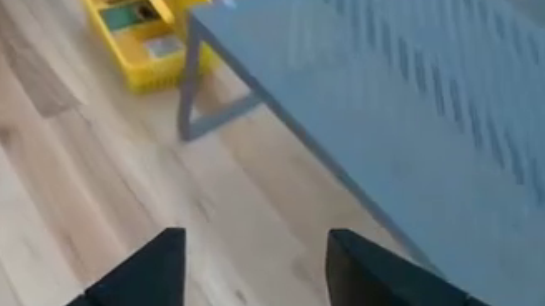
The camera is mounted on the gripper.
> What depth would a depth sensor at the camera report for the spot at pixel 245,167? No need to be exact.
50 cm
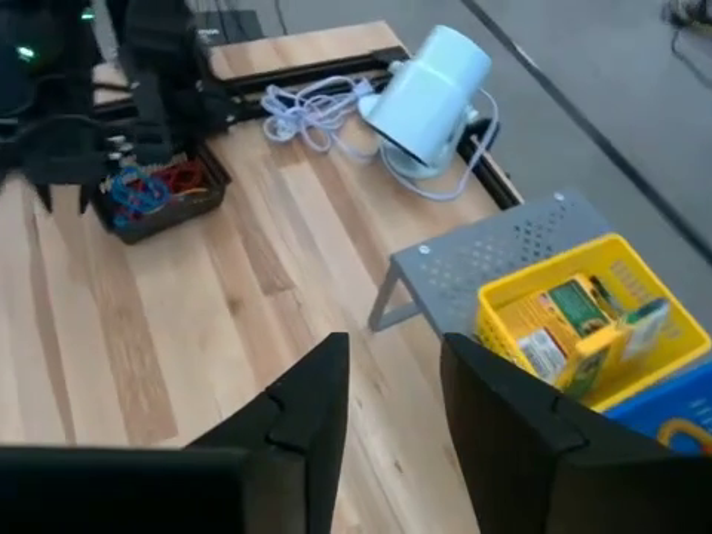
> What depth would a depth sensor at the camera report for the small black tray near 157,190? No need to be exact.
60 cm
